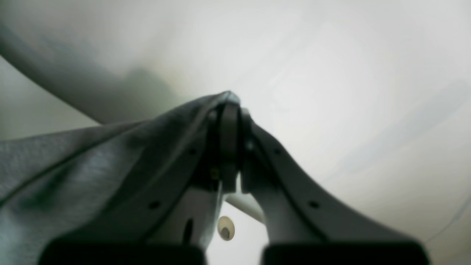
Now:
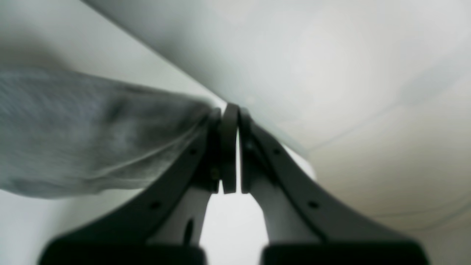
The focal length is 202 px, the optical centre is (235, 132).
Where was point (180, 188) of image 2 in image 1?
on the gripper
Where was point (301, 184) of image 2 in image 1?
on the gripper
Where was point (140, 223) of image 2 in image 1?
on the gripper
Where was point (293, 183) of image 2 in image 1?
on the gripper
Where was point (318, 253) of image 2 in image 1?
on the gripper
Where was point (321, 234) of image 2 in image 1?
on the gripper
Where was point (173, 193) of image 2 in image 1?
on the gripper
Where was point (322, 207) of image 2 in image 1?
on the gripper
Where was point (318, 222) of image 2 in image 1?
on the gripper
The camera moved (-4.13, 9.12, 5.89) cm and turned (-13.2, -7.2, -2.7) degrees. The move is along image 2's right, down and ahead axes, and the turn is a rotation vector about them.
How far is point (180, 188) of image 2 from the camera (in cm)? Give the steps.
Same point in image 1: it moves with the camera, so can't triangulate
Estimated depth ≈ 6.5 cm
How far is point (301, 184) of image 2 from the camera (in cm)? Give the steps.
Same point in image 1: it moves with the camera, so can't triangulate
Estimated depth ≈ 6.6 cm
